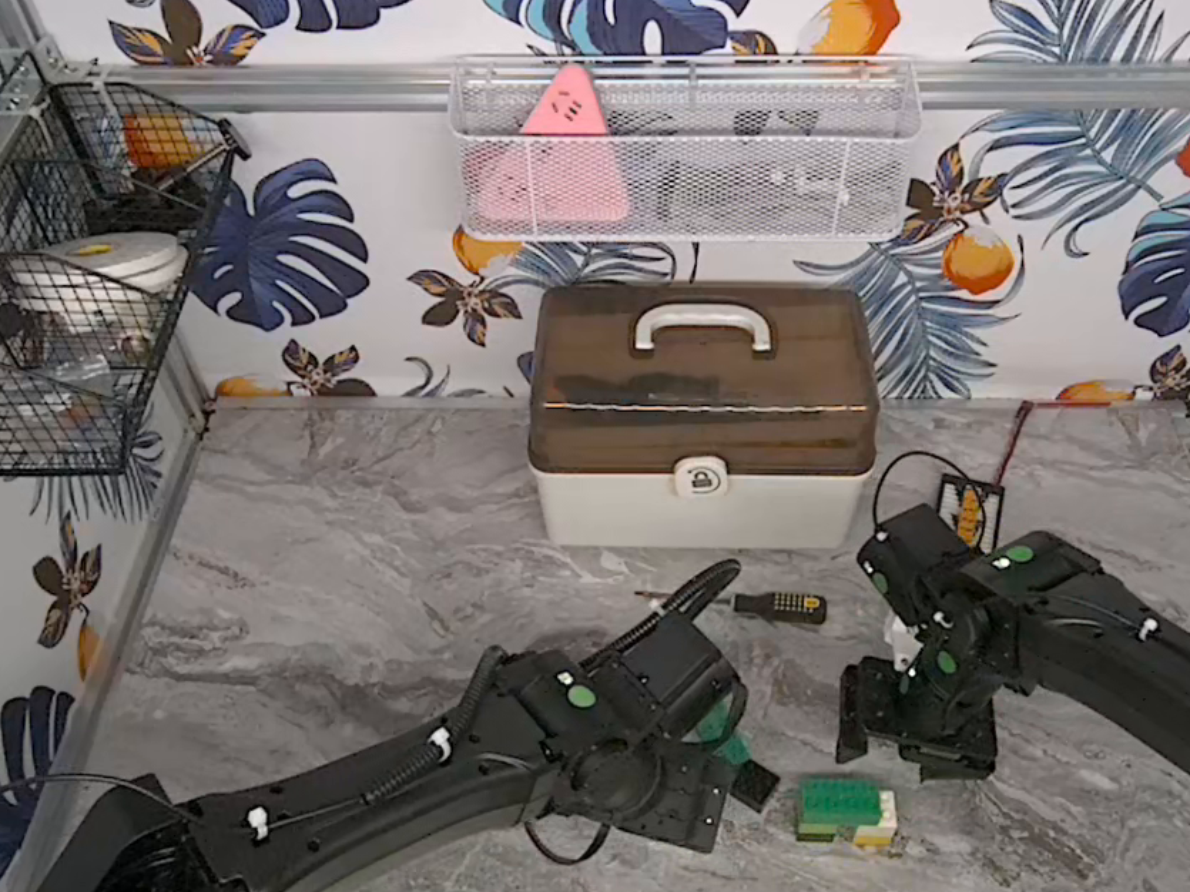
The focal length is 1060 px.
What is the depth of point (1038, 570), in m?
0.625
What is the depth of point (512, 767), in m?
0.541
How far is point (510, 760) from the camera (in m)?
0.542
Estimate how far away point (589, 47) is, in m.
0.941
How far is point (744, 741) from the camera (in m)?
0.957
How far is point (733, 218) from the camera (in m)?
0.925
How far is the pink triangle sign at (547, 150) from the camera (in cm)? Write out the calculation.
Edges: (547, 76), (547, 224)
Actual size ≈ 12.2 cm
Apparent size = 224 - 76 = 148 px
Distance = focal length * actual size / apparent size = 1060 * 12.2 / 148 = 87.4 cm
